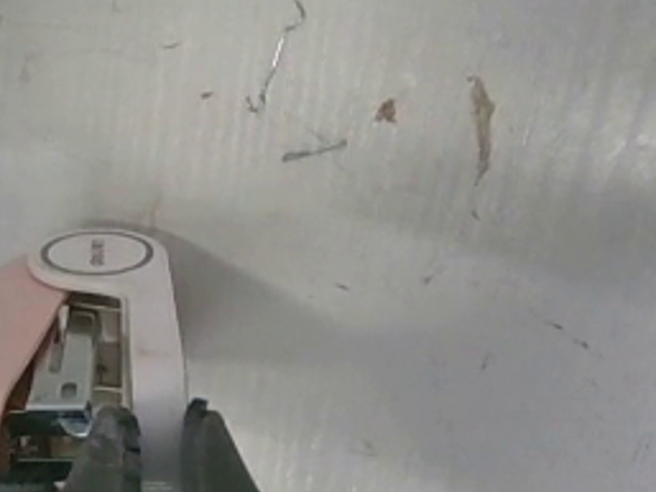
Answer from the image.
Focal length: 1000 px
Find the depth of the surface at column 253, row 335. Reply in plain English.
Measured from the camera, the surface at column 253, row 335 is 0.190 metres away.
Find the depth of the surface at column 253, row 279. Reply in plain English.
Measured from the camera, the surface at column 253, row 279 is 0.189 metres away.
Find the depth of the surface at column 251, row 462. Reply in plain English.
Measured from the camera, the surface at column 251, row 462 is 0.193 metres away.
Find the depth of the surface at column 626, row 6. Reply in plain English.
Measured from the camera, the surface at column 626, row 6 is 0.161 metres away.
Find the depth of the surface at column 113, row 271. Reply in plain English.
Measured from the camera, the surface at column 113, row 271 is 0.175 metres away.
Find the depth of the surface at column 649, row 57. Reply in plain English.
Measured from the camera, the surface at column 649, row 57 is 0.161 metres away.
